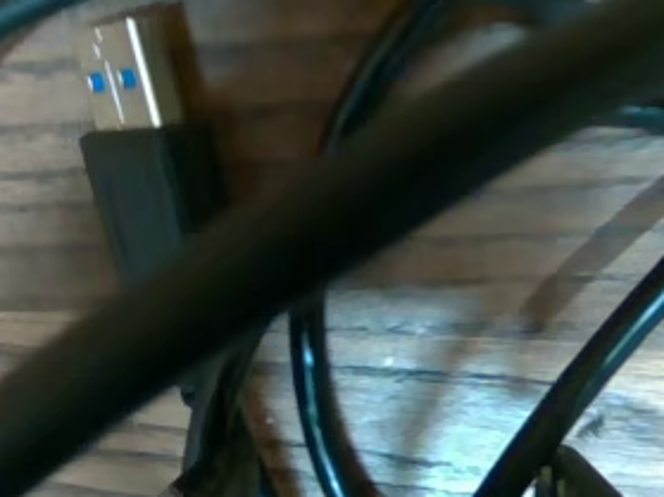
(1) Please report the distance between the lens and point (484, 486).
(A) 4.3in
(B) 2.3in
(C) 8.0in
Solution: A
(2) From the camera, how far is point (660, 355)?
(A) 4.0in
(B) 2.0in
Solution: A
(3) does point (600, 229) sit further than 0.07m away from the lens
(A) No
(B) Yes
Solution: B
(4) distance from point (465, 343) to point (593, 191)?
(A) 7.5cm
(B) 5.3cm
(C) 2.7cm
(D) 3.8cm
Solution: C
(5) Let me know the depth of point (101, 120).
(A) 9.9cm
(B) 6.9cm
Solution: A
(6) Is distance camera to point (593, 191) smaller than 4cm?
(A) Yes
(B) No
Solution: B
